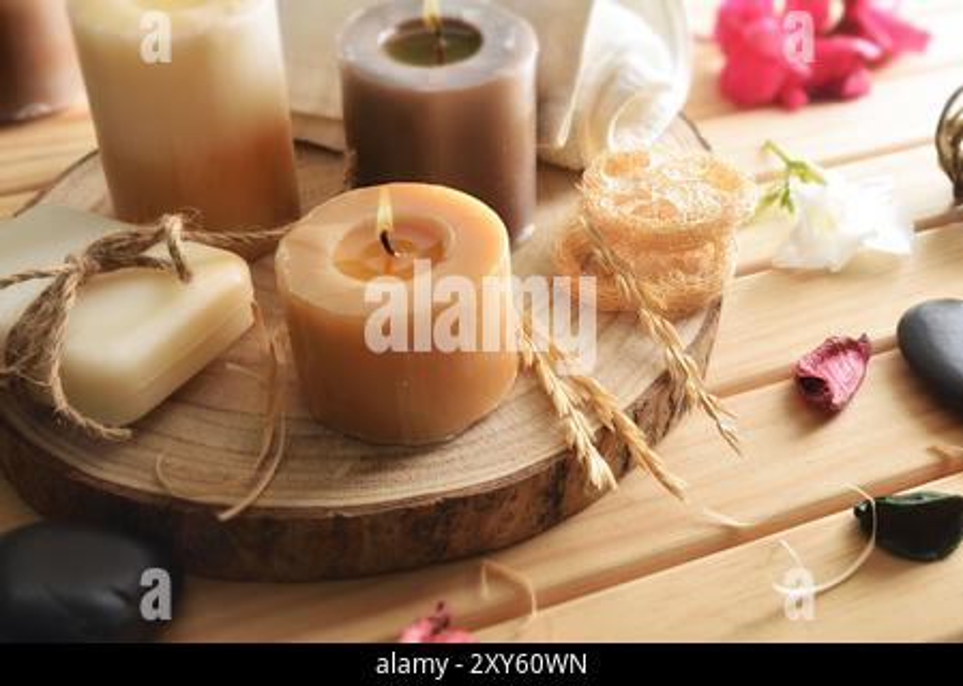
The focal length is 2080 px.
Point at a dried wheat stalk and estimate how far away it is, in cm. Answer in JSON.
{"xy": [665, 337], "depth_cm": 60.0}
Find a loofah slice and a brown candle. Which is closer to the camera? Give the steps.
Loofah slice: pixel (665, 198), depth: about 62.8 cm
Brown candle: pixel (410, 318), depth: about 55.4 cm
Compare the depths: 55.4 < 62.8
Closer: brown candle
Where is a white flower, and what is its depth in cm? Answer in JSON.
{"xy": [837, 217], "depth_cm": 67.6}
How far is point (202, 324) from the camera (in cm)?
59.4
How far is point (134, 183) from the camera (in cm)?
63.3
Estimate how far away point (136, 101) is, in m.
0.613
